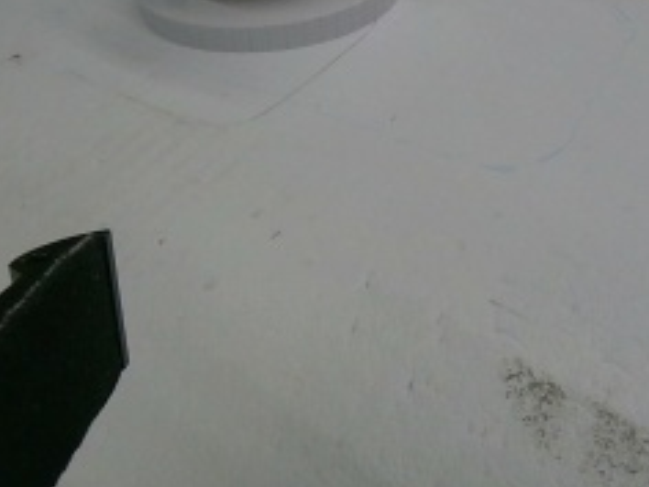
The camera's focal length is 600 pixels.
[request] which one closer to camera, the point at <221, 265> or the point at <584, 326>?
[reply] the point at <584, 326>
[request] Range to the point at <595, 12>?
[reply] ~329 millimeters
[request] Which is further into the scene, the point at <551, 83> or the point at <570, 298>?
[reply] the point at <551, 83>
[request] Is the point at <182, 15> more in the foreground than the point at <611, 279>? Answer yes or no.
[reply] no
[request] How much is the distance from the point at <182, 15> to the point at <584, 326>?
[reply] ~270 millimeters
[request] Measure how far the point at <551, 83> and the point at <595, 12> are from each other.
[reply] ~83 millimeters
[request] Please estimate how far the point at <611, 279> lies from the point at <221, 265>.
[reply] ~135 millimeters
